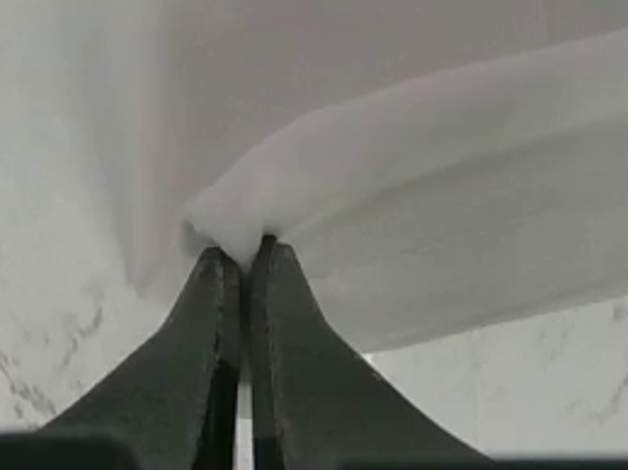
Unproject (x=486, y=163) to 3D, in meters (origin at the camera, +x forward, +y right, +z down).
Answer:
(0.167, 0.030, -0.013)

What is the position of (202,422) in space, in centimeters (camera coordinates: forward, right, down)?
(8.3, -1.0, 1.6)

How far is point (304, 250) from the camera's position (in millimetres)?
159

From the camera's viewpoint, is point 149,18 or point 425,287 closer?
point 425,287

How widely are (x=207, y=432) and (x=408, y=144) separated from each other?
0.288 ft

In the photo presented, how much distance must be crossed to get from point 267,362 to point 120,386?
0.02 m

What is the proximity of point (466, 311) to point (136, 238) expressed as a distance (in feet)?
0.39

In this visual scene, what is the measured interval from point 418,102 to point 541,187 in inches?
1.19

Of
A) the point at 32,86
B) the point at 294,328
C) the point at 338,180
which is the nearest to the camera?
the point at 294,328

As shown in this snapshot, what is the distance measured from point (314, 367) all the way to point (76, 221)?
17.9 cm

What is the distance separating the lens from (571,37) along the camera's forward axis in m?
0.28

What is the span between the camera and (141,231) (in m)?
0.27

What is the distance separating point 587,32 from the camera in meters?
0.29

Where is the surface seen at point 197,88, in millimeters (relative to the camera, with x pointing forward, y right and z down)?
(263, -33, -41)

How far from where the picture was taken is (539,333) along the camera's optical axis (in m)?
0.31

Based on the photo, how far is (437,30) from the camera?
275 mm

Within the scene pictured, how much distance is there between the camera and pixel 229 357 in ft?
0.33

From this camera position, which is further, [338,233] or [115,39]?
[115,39]

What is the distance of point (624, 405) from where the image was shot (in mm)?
320

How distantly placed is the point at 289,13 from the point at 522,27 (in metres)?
0.07

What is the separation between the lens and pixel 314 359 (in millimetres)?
100

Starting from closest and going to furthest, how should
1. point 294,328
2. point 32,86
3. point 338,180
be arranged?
point 294,328 → point 338,180 → point 32,86

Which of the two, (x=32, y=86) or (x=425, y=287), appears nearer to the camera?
(x=425, y=287)
